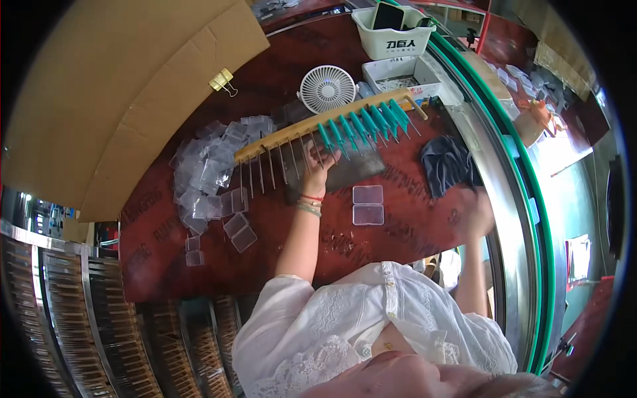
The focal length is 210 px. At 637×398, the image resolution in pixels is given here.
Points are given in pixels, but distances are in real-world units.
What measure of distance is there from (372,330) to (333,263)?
311 millimetres

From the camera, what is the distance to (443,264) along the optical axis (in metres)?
1.074

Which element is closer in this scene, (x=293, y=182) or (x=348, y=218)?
(x=348, y=218)

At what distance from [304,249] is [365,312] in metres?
0.212

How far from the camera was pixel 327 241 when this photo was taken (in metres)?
0.548

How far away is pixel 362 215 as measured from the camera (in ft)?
1.770

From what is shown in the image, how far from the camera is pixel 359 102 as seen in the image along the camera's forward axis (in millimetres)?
443

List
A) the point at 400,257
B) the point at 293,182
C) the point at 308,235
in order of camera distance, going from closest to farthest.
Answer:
the point at 308,235
the point at 400,257
the point at 293,182

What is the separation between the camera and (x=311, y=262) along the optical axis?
0.447 meters

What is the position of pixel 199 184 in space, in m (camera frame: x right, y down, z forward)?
(-0.386, -0.079, 0.631)

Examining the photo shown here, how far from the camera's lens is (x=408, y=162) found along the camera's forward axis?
529 millimetres

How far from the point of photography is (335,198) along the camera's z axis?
56.3 cm

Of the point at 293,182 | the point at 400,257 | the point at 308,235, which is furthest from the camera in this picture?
the point at 293,182

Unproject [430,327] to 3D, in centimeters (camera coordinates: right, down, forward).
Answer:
(15.6, 15.8, 20.0)

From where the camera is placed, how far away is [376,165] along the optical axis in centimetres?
55.1

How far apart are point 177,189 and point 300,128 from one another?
1.567 ft

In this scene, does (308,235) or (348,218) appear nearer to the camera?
(308,235)

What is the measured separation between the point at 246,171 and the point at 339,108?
0.385 metres

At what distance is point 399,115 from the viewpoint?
415 mm

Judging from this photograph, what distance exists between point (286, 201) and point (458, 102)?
0.657 meters

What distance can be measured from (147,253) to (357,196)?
2.239 feet

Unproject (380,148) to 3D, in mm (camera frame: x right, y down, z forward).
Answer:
(204, -173, 562)
